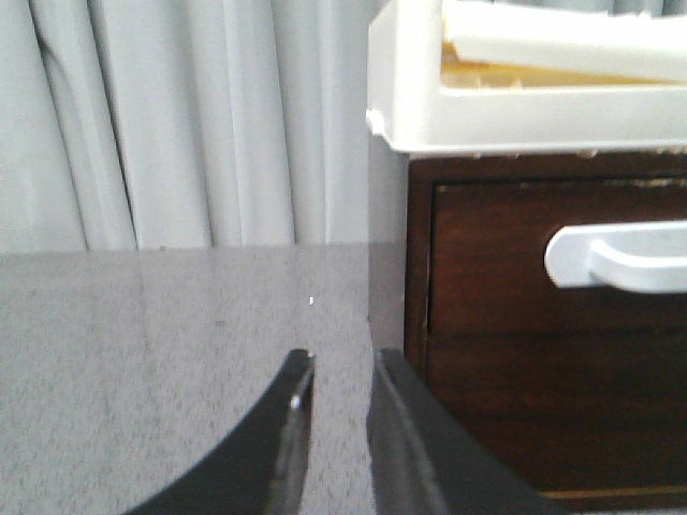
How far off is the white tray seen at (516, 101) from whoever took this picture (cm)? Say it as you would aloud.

Twenty-five centimetres.

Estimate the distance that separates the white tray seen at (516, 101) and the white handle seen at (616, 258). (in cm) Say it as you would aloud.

Nine centimetres.

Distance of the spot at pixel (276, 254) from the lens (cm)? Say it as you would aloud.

Seventy-six centimetres.

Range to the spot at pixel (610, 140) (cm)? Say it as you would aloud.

Twenty-six centimetres.

